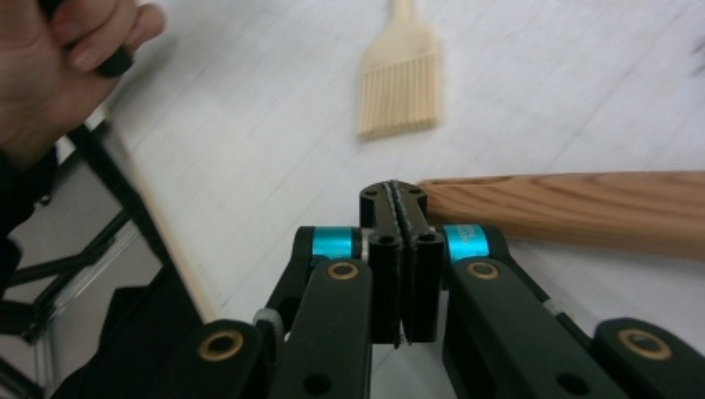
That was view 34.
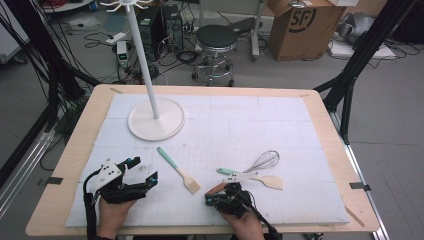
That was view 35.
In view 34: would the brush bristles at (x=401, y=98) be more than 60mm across no
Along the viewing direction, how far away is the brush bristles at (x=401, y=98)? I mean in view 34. ~130mm
